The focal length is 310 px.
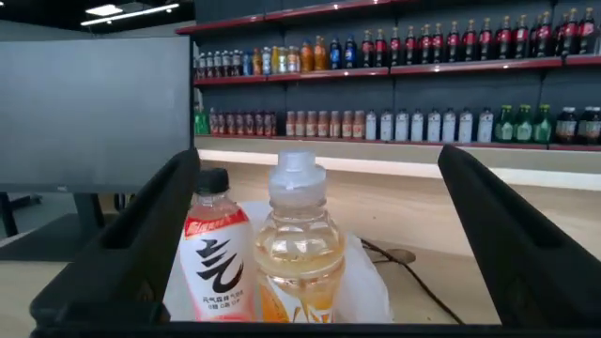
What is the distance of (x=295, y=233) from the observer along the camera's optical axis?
7.84 inches

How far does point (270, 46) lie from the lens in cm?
202.4

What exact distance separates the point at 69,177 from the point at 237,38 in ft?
5.79

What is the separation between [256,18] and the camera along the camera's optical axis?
1.79 m

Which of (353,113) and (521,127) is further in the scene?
(353,113)

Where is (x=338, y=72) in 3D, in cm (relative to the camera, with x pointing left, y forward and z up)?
(-21.4, 172.7, 55.4)

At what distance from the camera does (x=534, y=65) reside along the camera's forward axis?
148.6 centimetres

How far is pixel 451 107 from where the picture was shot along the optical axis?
1.82 m

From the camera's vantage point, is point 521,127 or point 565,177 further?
point 521,127

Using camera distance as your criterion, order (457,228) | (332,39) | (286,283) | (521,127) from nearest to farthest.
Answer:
(286,283) → (457,228) → (521,127) → (332,39)

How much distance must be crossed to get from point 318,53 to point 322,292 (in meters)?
1.77

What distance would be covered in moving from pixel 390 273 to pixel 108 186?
53.8 cm

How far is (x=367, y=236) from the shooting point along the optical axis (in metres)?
0.59

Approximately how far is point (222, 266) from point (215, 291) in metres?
0.03

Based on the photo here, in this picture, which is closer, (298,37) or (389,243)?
(389,243)

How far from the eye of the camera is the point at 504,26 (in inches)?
60.20

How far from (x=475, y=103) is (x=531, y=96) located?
269 millimetres

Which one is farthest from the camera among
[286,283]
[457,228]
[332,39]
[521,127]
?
[332,39]

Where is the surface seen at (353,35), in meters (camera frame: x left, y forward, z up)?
(-0.319, 1.838, 0.819)

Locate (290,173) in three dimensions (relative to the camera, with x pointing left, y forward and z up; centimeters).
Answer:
(0.6, 19.8, -0.2)

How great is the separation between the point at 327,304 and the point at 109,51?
61.5 cm

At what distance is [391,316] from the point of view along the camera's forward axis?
0.32 meters

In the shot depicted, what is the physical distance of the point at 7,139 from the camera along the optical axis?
599 millimetres
